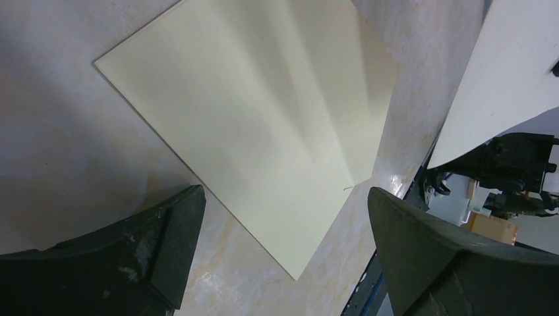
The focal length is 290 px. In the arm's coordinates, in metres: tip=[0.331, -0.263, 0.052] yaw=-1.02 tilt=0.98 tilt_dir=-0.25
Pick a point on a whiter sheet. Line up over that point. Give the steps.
Whiter sheet: at (255, 78)
Going straight down, the gripper lands at: (239, 178)
Gap right in the image ~ 0.012 m
Gap up in the image ~ 0.060 m
Image right, in the arm's axes = (cos(yaw), sin(yaw)) = (cos(-1.02), sin(-1.02)) = (0.523, -0.852)
Image up, in the arm's axes = (-sin(yaw), cos(yaw)) = (0.852, 0.523)
Move = gap right * image right + gap up * image up = 0.012 * (0.523, -0.852) + 0.060 * (0.852, 0.523) = (0.057, 0.021) m
New position = tip + move = (0.331, -0.263) + (0.057, 0.021) = (0.388, -0.242) m
Length of the move = sqrt(0.057**2 + 0.021**2) = 0.061 m
Lined up to begin with (within 0.02 m)? 0.061 >= 0.02, so no
